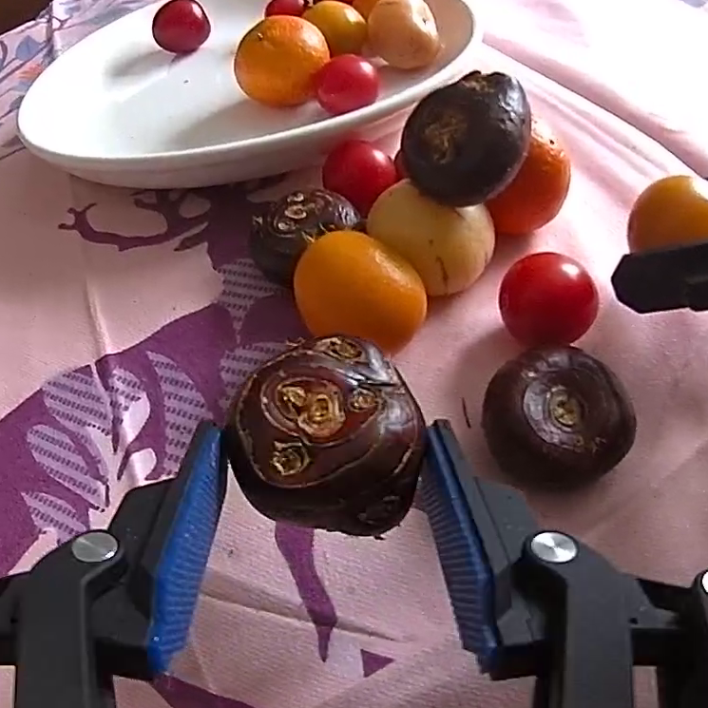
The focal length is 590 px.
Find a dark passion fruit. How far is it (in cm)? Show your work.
Location: (327, 424)
Opposite edges: (230, 414), (423, 449)
Span in the image = sqrt((423 - 230)^2 + (449 - 414)^2) = 196 px
Actual span: about 4.0 cm
Depth = focal length * actual span / span in the image = 590 * 4.0 / 196 = 12.0 cm
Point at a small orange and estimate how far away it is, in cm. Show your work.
Location: (354, 287)
Opposite edges: (294, 274), (426, 303)
Span in the image = sqrt((426 - 294)^2 + (303 - 274)^2) = 135 px
Actual span: about 4.0 cm
Depth = focal length * actual span / span in the image = 590 * 4.0 / 135 = 17.5 cm
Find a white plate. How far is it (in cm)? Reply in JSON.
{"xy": [121, 111], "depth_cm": 31.6}
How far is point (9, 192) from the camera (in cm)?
28.6
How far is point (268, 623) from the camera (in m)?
0.130
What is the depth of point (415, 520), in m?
0.144
